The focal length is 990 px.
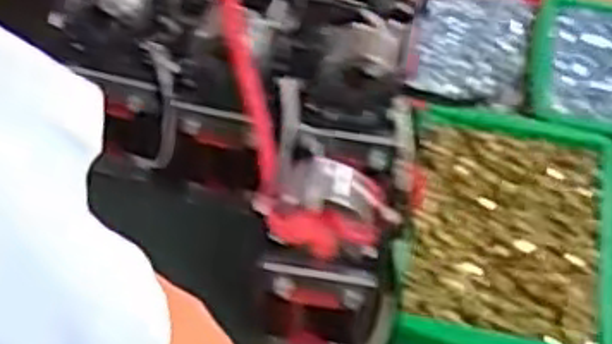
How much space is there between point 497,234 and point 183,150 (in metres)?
0.290

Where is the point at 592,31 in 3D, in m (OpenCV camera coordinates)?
(0.290, -0.143, 1.016)

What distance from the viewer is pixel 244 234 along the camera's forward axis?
89.6 cm

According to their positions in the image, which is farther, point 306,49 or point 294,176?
point 306,49

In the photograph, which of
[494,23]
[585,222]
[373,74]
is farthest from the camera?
[494,23]

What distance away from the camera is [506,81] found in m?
1.008

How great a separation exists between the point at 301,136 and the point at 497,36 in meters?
0.311

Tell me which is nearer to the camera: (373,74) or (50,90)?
(50,90)

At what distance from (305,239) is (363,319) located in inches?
4.07

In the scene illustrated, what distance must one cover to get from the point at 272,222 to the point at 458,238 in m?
0.204

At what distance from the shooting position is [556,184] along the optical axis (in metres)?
0.897

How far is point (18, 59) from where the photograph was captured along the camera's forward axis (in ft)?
1.205

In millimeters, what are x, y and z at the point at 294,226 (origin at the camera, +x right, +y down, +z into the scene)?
(-8, 38, 700)

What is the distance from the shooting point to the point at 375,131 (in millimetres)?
829

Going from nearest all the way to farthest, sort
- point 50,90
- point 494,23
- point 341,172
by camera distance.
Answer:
1. point 50,90
2. point 341,172
3. point 494,23

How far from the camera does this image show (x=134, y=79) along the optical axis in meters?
0.839

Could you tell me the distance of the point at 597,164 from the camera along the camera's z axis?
0.906 meters

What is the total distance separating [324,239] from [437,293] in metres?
0.148

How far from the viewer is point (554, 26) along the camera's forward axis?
1.016 metres

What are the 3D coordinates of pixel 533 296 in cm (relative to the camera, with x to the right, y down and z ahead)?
(18.6, 10.2, 81.9)

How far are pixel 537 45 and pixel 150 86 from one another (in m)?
0.411

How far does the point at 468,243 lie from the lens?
84.6 centimetres

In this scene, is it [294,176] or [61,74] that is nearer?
[61,74]
